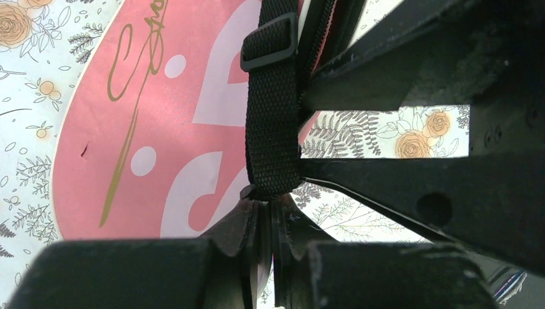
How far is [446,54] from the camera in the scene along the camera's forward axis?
81mm

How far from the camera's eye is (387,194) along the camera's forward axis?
73 mm

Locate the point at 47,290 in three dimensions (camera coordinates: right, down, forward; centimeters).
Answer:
(-2.5, 1.5, 3.0)

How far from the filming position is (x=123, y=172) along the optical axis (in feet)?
0.774

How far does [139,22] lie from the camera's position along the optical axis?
0.252 meters

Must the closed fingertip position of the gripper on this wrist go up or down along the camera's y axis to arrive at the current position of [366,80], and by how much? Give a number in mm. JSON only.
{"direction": "up", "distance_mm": 47}

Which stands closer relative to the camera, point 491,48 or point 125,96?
point 491,48

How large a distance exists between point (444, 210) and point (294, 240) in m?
0.038

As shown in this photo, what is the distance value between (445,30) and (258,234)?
0.258ft

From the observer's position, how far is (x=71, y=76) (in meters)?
0.256

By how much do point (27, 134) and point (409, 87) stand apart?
0.316m

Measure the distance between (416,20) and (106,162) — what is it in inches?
9.86

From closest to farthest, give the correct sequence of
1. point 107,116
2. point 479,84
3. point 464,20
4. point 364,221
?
point 464,20, point 479,84, point 107,116, point 364,221

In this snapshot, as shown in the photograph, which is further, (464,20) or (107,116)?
(107,116)

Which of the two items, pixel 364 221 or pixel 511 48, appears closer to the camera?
pixel 511 48

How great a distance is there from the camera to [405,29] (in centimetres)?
7.8

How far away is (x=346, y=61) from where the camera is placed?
9.7 centimetres

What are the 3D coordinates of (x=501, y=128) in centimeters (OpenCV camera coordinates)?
(7.6, -1.0, 9.1)

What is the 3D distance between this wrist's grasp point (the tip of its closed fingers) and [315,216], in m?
0.147

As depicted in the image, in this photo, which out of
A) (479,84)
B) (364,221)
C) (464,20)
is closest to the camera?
(464,20)

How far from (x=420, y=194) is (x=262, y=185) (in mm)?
61

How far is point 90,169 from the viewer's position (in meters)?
0.239

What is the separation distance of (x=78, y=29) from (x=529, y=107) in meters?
0.330

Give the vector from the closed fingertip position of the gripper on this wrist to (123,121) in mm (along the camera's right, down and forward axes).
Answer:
(-130, -50, 92)

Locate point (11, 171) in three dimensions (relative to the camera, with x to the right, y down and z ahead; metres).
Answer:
(-0.240, 0.013, 0.250)

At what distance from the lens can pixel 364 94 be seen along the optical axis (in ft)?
0.366

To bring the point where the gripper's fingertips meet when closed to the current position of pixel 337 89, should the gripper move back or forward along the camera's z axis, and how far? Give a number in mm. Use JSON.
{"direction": "back", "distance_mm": 40}
